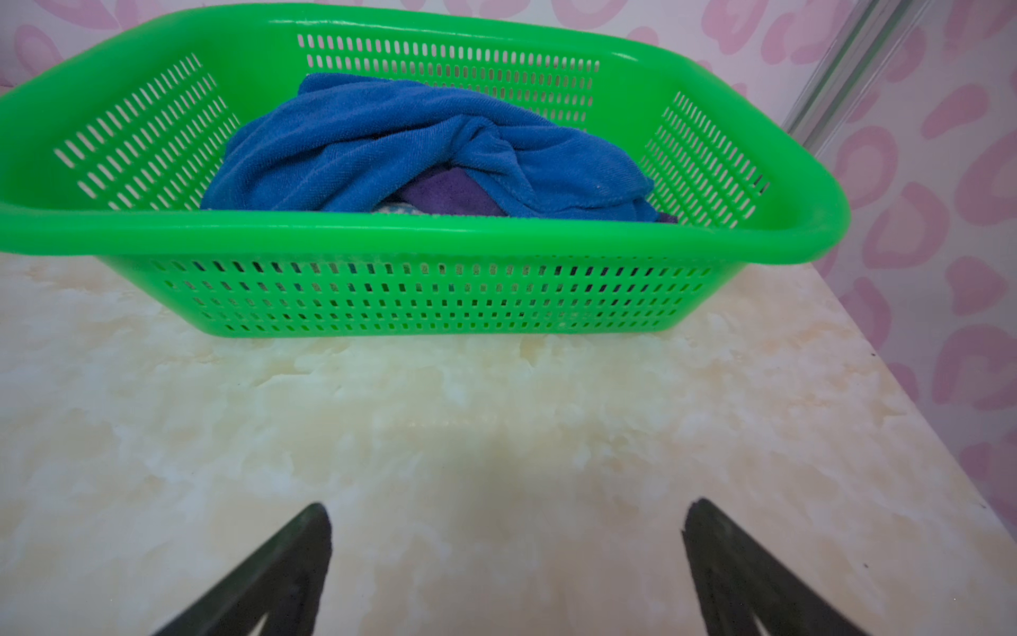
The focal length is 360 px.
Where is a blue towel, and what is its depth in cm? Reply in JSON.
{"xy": [347, 142], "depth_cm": 19.2}
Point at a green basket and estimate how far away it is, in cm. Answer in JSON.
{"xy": [118, 129], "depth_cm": 18.1}
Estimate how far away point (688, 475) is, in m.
0.179
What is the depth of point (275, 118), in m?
0.198
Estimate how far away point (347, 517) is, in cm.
15.3
